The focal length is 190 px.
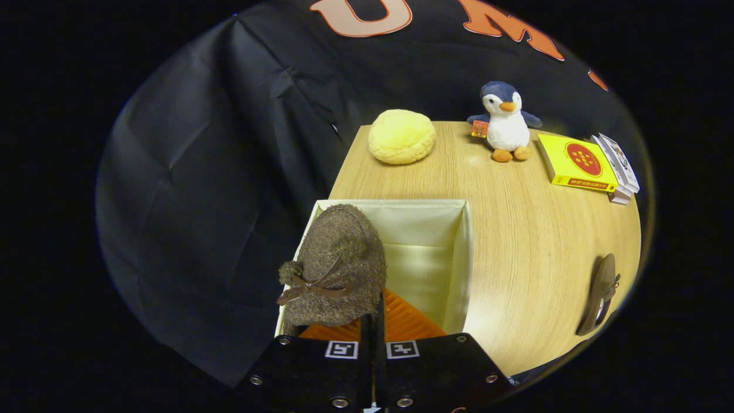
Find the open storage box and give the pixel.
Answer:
(466, 245)

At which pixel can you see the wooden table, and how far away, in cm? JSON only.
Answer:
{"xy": [519, 228], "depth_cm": 29.0}

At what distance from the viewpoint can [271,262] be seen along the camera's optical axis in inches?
30.48

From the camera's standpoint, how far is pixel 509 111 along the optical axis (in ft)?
0.898

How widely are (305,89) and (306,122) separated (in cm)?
18.5

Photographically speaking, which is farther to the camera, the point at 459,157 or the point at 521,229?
the point at 459,157

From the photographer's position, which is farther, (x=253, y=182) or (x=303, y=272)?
(x=253, y=182)

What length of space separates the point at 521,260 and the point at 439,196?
0.231m

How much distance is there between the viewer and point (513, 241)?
0.283 metres

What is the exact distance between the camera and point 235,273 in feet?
1.942

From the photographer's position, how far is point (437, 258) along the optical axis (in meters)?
0.282

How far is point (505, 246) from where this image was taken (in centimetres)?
28.4

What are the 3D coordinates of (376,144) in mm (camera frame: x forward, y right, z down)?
(417, 21, -162)

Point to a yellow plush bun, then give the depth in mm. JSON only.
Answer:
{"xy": [402, 136], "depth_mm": 386}

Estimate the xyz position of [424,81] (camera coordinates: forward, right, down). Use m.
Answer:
(0.507, 0.194, -0.500)

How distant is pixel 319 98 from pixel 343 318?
0.903m

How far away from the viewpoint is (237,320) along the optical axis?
20.43 inches

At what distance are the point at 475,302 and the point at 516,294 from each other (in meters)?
0.083

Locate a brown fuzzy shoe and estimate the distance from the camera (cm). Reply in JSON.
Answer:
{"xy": [336, 263], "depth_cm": 12.2}

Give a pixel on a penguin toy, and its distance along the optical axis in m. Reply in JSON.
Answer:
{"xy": [505, 123], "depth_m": 0.311}

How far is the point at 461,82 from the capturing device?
1.452ft

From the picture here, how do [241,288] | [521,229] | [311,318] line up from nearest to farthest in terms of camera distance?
1. [311,318]
2. [521,229]
3. [241,288]

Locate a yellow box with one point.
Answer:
(578, 163)
